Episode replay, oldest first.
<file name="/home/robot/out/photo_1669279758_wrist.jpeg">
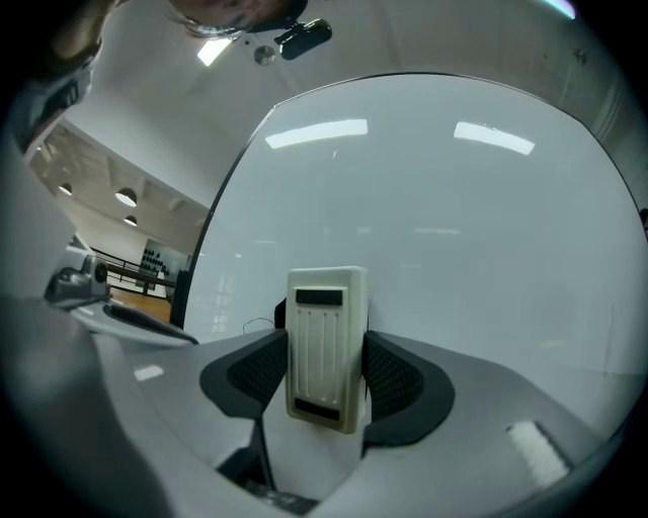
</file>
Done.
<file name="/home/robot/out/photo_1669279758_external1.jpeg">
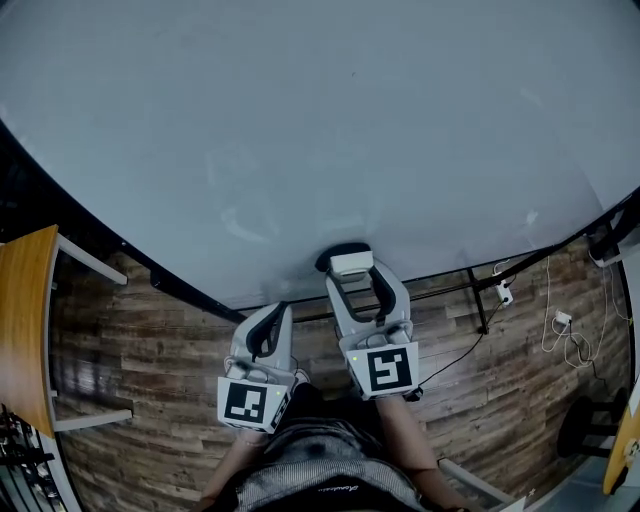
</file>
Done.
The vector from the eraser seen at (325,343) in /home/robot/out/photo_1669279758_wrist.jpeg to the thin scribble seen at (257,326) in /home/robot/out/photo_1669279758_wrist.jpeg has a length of 9.6 cm.
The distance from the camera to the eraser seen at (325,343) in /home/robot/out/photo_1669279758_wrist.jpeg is 8.2 cm.
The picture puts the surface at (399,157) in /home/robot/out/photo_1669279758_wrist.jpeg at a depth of 14.5 cm.
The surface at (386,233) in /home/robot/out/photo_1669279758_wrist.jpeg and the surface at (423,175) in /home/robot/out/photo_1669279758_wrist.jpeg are 7.8 cm apart.
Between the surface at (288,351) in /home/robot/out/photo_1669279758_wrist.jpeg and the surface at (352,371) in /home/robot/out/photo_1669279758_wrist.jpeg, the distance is 4.2 cm.
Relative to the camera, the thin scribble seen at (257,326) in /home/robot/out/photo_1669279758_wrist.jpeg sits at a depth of 14.3 cm.
